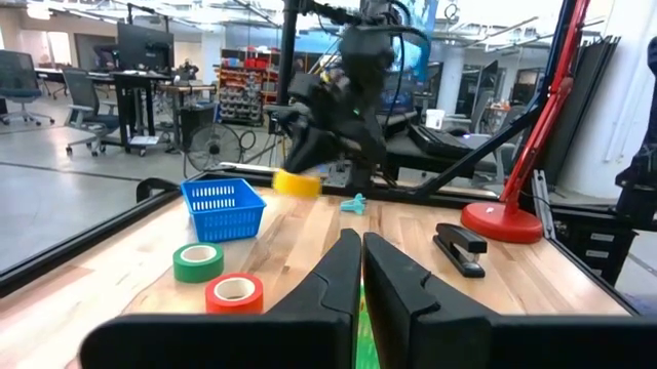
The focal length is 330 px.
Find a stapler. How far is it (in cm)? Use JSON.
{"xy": [459, 242], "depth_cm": 47.8}
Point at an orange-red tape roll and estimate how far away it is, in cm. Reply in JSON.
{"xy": [233, 291], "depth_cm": 37.3}
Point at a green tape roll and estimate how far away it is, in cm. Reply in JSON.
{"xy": [197, 256], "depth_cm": 43.3}
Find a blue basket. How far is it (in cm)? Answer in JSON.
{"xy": [227, 215], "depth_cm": 48.9}
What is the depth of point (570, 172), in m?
3.569
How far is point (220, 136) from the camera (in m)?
3.334
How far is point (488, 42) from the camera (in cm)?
386.0
